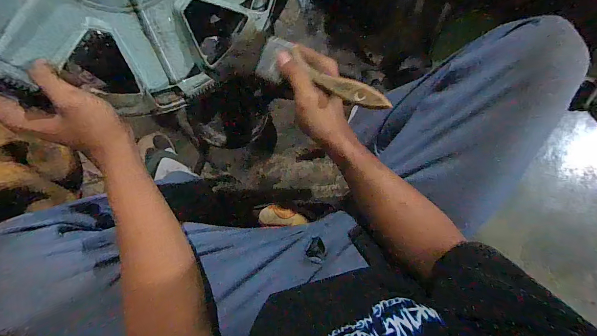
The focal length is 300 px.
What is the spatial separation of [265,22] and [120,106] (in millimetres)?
201

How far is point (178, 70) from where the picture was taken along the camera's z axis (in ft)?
1.176

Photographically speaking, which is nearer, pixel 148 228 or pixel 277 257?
pixel 148 228

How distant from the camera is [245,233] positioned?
470 mm

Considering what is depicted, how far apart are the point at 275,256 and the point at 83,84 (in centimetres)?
33.0

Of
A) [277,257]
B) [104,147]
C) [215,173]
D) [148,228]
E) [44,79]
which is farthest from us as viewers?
[215,173]

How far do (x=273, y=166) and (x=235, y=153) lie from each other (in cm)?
11.0

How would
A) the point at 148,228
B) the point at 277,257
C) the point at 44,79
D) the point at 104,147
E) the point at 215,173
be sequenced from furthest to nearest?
the point at 215,173 > the point at 277,257 > the point at 148,228 > the point at 104,147 > the point at 44,79

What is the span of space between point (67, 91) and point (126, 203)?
12.4 centimetres

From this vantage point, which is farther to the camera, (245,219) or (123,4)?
(245,219)

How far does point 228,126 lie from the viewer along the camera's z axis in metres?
0.792

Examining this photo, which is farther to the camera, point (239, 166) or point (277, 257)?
point (239, 166)

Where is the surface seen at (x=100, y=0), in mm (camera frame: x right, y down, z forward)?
(-198, -168, 297)

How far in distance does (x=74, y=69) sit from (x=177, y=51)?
4.15 inches

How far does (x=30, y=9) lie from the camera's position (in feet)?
0.897

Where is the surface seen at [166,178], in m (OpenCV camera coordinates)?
(-0.333, 0.026, 0.747)

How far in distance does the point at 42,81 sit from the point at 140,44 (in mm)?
104

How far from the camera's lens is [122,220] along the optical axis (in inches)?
12.92

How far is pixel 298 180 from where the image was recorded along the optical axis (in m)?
0.826

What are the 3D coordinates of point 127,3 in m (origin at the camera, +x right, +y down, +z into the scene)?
(-0.178, -0.171, 0.310)

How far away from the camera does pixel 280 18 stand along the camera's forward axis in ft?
2.542

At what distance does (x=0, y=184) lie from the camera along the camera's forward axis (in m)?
0.643

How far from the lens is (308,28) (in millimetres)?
799
